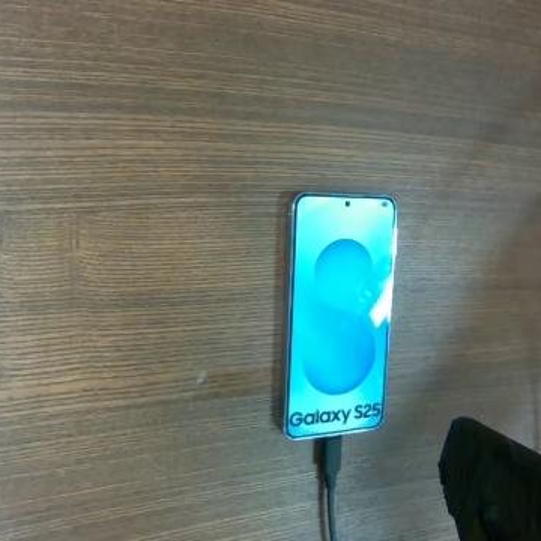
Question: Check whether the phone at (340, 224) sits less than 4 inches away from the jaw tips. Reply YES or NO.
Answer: NO.

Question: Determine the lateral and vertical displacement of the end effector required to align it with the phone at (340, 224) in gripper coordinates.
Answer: 3.0 inches right and 1.1 inches down.

